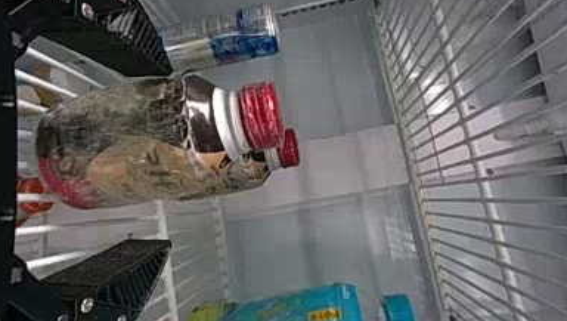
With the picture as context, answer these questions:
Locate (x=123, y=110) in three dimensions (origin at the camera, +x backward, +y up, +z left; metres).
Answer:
(-0.163, 0.026, 0.082)

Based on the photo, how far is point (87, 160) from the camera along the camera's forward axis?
161 mm

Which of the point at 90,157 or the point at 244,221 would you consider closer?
the point at 90,157

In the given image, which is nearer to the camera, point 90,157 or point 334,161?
point 90,157

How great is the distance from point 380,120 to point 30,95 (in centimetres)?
43.4

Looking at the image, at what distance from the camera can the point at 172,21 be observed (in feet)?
1.38

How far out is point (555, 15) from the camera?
38.4 centimetres

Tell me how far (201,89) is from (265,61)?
351 millimetres

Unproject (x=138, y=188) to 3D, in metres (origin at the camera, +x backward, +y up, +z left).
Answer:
(-0.168, -0.015, 0.076)

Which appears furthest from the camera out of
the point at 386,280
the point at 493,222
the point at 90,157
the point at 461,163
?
the point at 386,280

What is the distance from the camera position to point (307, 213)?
46.6cm

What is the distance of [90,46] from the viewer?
0.13m

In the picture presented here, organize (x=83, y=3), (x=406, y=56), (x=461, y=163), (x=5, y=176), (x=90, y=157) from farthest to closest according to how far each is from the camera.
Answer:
(x=406, y=56), (x=461, y=163), (x=90, y=157), (x=83, y=3), (x=5, y=176)

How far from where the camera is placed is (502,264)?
250mm

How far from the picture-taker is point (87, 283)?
0.11m

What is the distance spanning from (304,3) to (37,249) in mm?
536

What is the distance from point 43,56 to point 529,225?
322mm

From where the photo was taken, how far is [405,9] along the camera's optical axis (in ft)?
1.22

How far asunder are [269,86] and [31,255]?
19.92 inches

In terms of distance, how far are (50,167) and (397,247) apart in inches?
16.30

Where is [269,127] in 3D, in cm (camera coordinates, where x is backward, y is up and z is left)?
(-16.5, 1.7, 0.7)

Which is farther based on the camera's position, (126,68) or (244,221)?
(244,221)

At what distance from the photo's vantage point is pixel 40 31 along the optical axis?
11.1 centimetres
